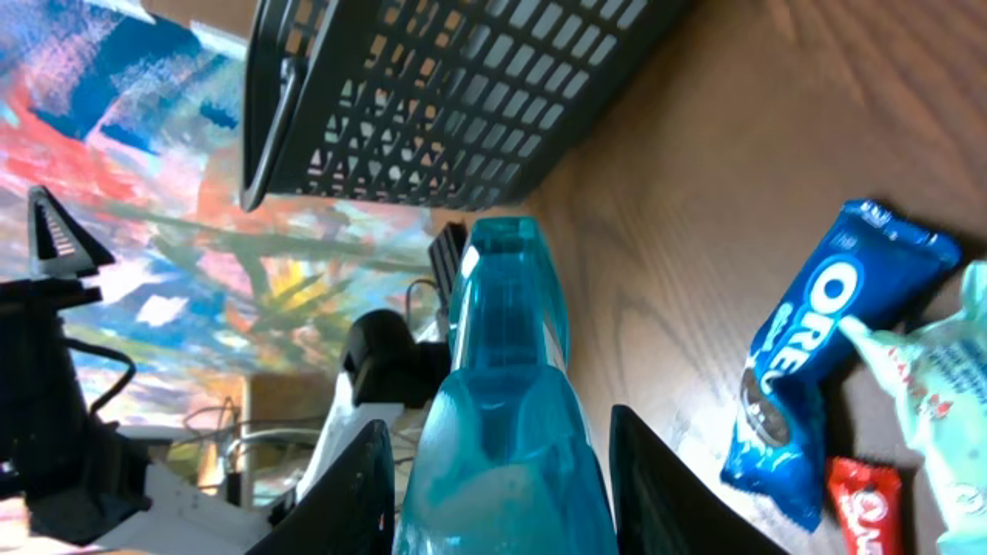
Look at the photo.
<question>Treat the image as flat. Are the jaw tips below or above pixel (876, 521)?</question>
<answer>above</answer>
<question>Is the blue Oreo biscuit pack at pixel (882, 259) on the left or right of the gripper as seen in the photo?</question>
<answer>right</answer>
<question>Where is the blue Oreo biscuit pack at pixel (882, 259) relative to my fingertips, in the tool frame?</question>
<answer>right 209 mm, down 31 mm, forward 174 mm</answer>
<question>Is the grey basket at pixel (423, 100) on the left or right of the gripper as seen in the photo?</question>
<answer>left</answer>
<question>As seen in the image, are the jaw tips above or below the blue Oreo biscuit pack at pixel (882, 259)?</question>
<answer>below</answer>
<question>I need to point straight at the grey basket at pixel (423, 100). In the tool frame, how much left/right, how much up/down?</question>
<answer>left 55 mm, up 33 mm</answer>
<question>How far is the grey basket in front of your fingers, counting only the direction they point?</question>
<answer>346 mm</answer>
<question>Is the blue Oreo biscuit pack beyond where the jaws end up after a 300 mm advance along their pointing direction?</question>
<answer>no</answer>
